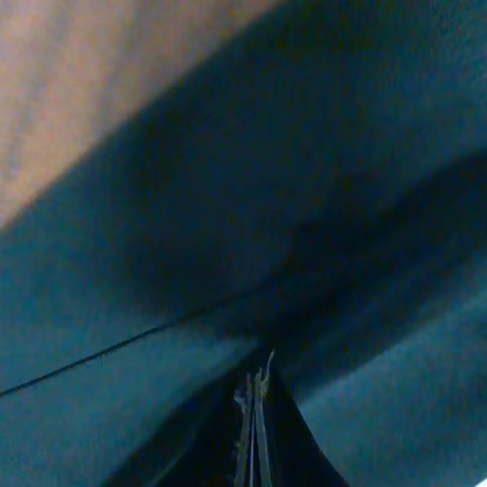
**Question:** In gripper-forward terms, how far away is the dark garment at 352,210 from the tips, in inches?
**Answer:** 1.2 inches

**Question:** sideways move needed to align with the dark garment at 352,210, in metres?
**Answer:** 0.024 metres right

